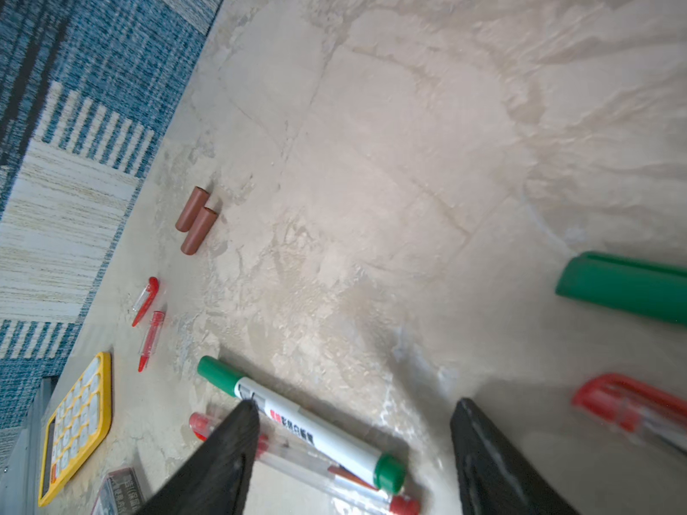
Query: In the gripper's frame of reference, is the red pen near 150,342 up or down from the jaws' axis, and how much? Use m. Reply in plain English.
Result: In the tool frame, the vertical correction needed to align with the red pen near 150,342 is 0.090 meters down.
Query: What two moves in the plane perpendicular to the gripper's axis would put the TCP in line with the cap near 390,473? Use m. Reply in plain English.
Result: Translate 0.013 meters to the right and 0.022 meters down.
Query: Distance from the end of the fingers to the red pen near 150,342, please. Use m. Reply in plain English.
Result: The fingertips are 0.238 meters from the red pen near 150,342.
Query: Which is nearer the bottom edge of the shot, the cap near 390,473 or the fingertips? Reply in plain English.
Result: The cap near 390,473 is closer to the bottom edge than the fingertips.
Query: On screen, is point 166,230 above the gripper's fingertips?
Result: Yes.
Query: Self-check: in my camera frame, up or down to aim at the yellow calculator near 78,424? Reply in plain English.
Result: Nudge it down.
